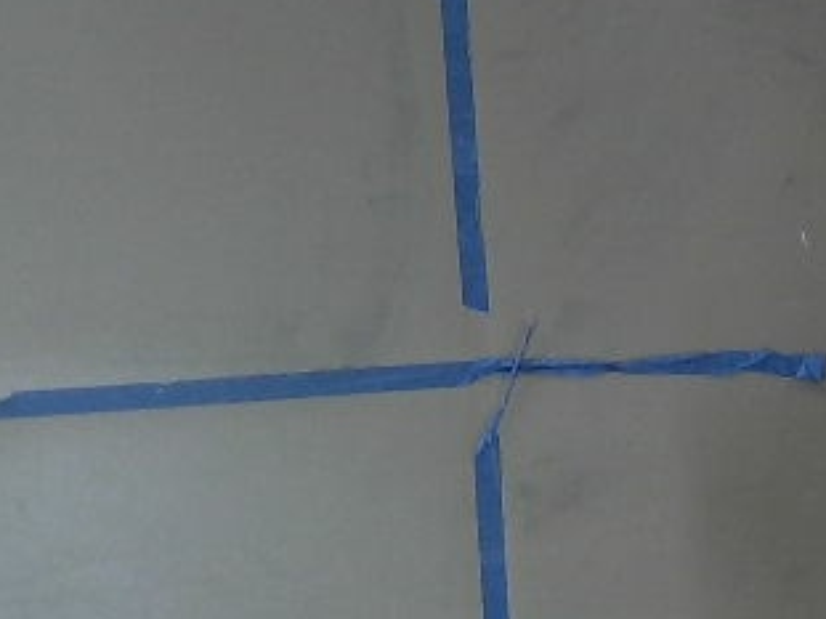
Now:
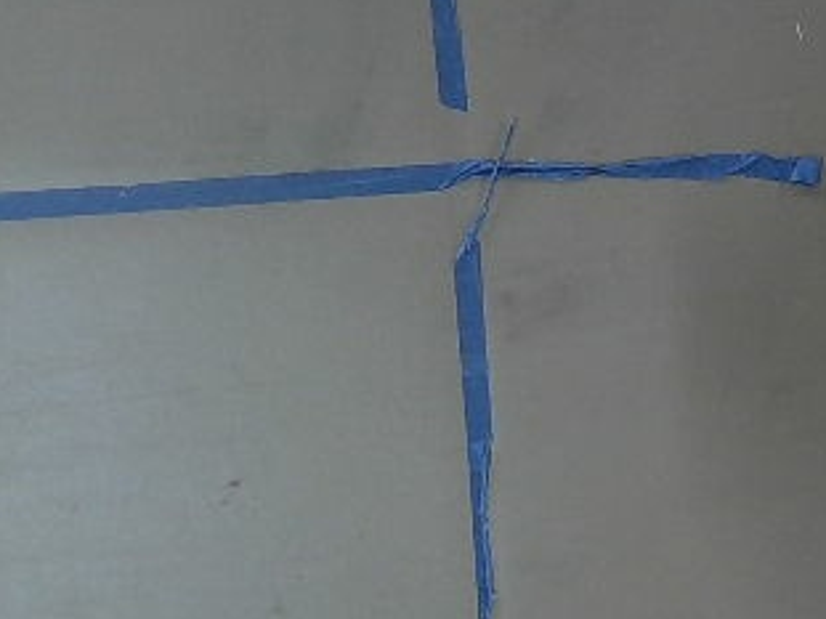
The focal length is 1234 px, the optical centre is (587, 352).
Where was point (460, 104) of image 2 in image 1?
[483, 306]
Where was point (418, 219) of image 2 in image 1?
[440, 413]
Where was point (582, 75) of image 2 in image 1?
[599, 278]
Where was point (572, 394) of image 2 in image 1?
[587, 582]
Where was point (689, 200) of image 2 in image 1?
[700, 395]
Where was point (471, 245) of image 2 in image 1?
[491, 439]
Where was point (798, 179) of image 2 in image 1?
[805, 374]
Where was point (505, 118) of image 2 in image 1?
[526, 319]
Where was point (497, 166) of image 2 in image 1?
[517, 363]
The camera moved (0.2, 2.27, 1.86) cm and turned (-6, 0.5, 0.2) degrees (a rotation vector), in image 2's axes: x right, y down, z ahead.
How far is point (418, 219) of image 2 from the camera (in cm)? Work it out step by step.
Same point in image 1: (440, 413)
Lens distortion: small
Corrected for the turn = (440, 413) rotated by (6, -0.5, -0.2) degrees = (429, 284)
Disparity in y = 284 − 219 = 65 px
Pixels from centre = 284 − 352 = -68 px
Depth = (focal length × move down − pixels from centre × move ahead) ÷ disparity = (1234 × 2.27 − (-68) × 1.86) ÷ 65 = (2801.18 − (-126.48)) ÷ 65 = 2927.66 ÷ 65 = 45.0 cm
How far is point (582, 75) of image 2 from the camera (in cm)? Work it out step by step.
Same point in image 1: (599, 278)
Lens distortion: small
Corrected for the turn = (599, 278) rotated by (6, -0.5, -0.2) degrees = (588, 147)
Disparity in y = 147 − 75 = 72 px
Pixels from centre = 147 − 352 = -205 px
Depth = (focal length × move down − pixels from centre × move ahead) ÷ disparity = (1234 × 2.27 − (-205) × 1.86) ÷ 72 = (2801.18 − (-381.3)) ÷ 72 = 3182.48 ÷ 72 = 44.2 cm
